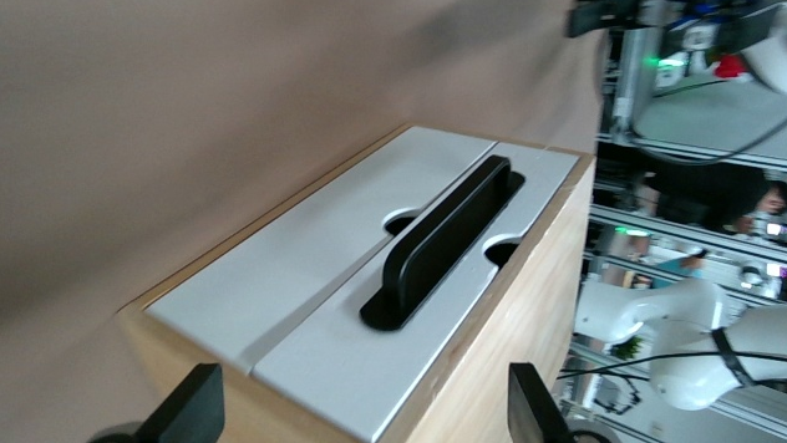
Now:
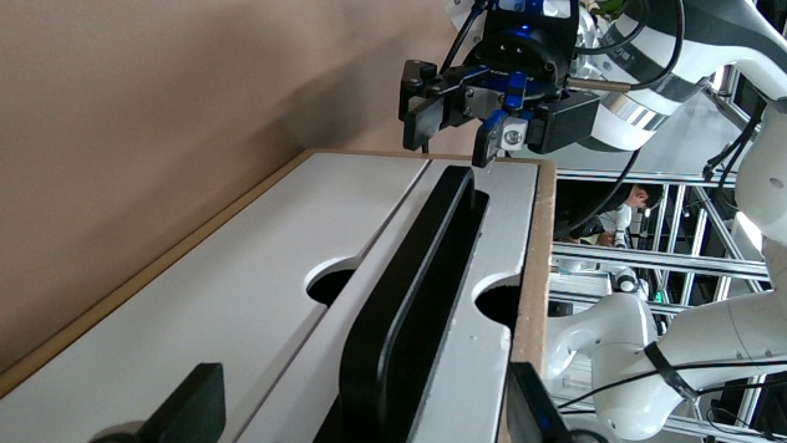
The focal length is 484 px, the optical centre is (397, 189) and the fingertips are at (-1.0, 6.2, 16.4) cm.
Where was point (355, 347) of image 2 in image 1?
[393, 257]
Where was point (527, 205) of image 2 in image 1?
[552, 189]
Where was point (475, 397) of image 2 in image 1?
[460, 299]
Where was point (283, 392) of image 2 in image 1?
[357, 278]
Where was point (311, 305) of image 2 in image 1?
[385, 234]
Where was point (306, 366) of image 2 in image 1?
[372, 267]
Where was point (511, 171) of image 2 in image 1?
[554, 160]
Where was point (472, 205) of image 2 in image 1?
[508, 184]
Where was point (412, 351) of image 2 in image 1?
[432, 268]
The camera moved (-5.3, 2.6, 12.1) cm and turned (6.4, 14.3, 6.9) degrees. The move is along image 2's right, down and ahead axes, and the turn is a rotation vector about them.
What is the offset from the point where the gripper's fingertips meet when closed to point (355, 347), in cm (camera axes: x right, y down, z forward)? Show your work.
In image 1: (393, 257)
Lens distortion: small
Corrected for the turn = (393, 257) rotated by (-6.4, -14.3, -6.9) degrees = (280, 324)
Parallax in x = 280 - 355 = -75 px
Pixels from centre = 280 - 397 = -117 px
Depth = (focal length * move right - pixels from centre * move ahead) / parallax = (484 * (-5.3) - (-117) * 12.1) / (-75) = (-2565.2 - (-1415.7)) / (-75) = -1149.5 / (-75) = 15.3 cm
Right of the camera = (x - centre x) * depth / focal length = (355 - 397) * 15.3 / 484 = -1.3 cm
Down from the camera = (y - centre y) * depth / focal length = (347 - 189) * 15.3 / 484 = 5.0 cm
Offset = (right, down, depth) - fingertips = (-1.3, 5.0, 15.3) - (-1.0, 6.2, 16.4) = (-0.3, -1.2, -1.1) cm
Between the fingers? maybe
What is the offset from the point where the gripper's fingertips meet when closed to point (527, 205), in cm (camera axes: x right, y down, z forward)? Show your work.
In image 1: (552, 189)
Lens distortion: small
Corrected for the turn = (552, 189) rotated by (-6.4, -14.3, -6.9) degrees = (429, 231)
Parallax in x = 429 - 527 = -98 px
Pixels from centre = 429 - 397 = 32 px
Depth = (focal length * move right - pixels from centre * move ahead) / parallax = (484 * (-5.3) - 32 * 12.1) / (-98) = (-2565.2 - 387.2) / (-98) = -2952.4 / (-98) = 30.1 cm
Right of the camera = (x - centre x) * depth / focal length = (527 - 397) * 30.1 / 484 = 8.1 cm
Down from the camera = (y - centre y) * depth / focal length = (205 - 189) * 30.1 / 484 = 1.0 cm
Offset = (right, down, depth) - fingertips = (8.1, 1.0, 30.1) - (-1.0, 6.2, 16.4) = (9.1, -5.2, 13.7) cm
Between the fingers? no
